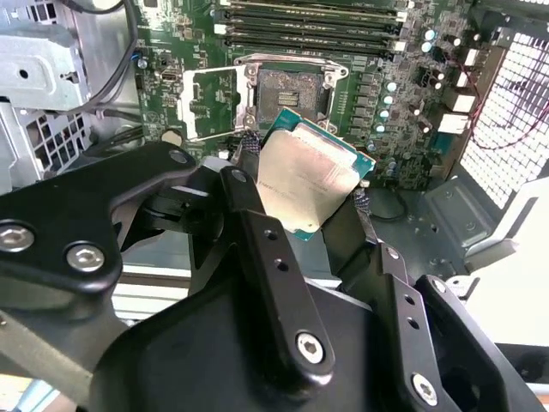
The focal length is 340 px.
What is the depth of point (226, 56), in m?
0.300
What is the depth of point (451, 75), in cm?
30.2
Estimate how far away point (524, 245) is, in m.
0.239
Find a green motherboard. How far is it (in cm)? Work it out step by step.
Pixel: (357, 68)
Edge pixels: (139, 94), (442, 94)
Size in the image = 442 - 139 = 303 px
True size ≈ 28.4 cm
Distance = focal length · true size / size in the image = 340 · 28.4 / 303 = 31.9 cm
